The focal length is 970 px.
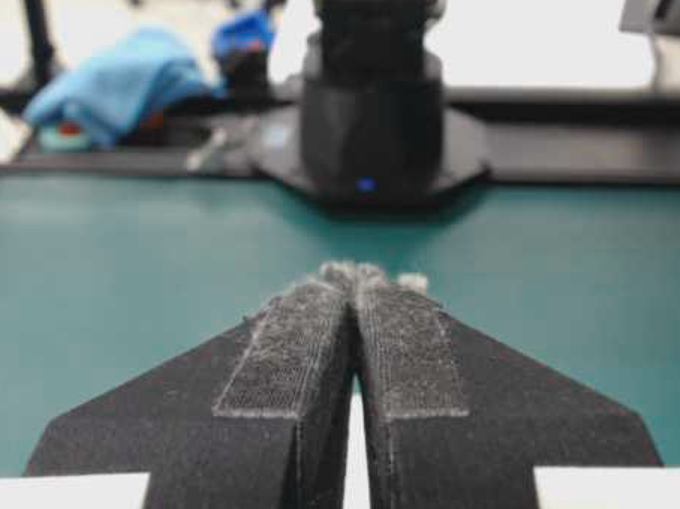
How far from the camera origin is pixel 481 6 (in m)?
1.19

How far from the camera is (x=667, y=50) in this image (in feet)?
3.57

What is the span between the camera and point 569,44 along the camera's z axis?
3.541 feet

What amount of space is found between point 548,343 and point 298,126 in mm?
275

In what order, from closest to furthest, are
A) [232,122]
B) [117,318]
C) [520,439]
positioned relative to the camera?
[520,439]
[117,318]
[232,122]

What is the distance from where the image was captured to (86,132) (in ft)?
2.70

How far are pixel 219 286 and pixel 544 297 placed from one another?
225 mm

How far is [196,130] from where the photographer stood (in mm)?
859

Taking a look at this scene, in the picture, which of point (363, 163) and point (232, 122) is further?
point (232, 122)

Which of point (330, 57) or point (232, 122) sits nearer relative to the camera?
point (330, 57)

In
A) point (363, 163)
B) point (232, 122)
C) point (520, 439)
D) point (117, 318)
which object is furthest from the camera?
point (232, 122)

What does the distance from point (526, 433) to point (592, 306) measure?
0.59 metres

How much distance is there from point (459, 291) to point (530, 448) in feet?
1.95

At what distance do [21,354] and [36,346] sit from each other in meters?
0.01

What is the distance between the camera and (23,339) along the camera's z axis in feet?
2.04

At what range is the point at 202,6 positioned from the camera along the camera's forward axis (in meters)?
3.18

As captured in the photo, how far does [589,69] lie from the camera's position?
1011 mm

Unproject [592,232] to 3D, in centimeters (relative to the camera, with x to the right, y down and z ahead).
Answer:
(19.4, -1.7, 74.3)

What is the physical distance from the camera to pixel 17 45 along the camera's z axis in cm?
279.3

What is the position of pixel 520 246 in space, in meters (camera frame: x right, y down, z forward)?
(0.135, -0.006, 0.724)

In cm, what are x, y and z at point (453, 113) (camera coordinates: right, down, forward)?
(9.8, -12.3, 84.4)

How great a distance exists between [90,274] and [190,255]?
0.234ft

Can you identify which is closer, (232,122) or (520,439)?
(520,439)
